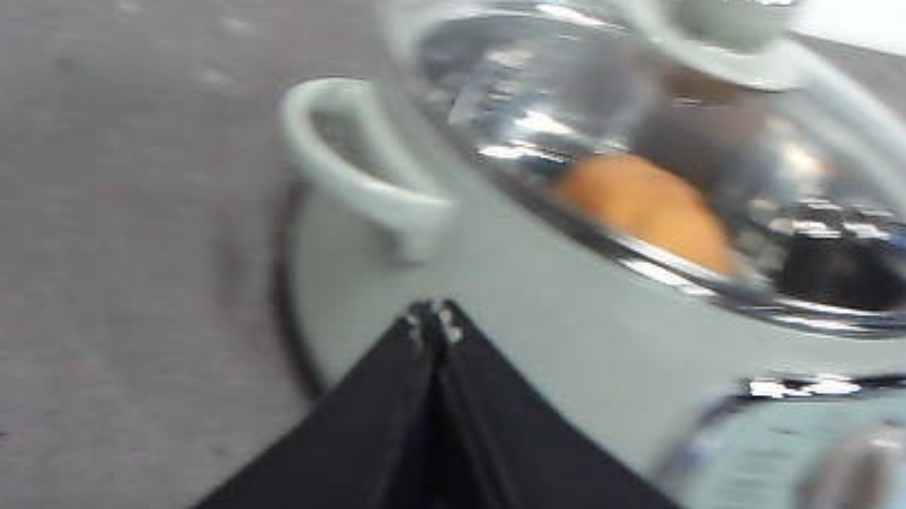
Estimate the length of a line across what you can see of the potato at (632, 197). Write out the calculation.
True span ≈ 6.6 cm
Edges: (575, 166), (730, 250)
Span in pixels = sqrt((730 - 575)^2 + (250 - 166)^2) = 176 px
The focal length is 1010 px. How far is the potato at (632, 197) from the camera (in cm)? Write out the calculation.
Depth = focal length * true span / span in pixels = 1010 * 6.6 / 176 = 37.9 cm
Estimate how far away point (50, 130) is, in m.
0.48
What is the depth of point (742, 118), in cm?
37.1
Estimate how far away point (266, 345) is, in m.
0.40
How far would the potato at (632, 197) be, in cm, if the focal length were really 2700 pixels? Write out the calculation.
Depth = focal length * true span / span in pixels = 2700 * 6.6 / 176 = 101.2 cm
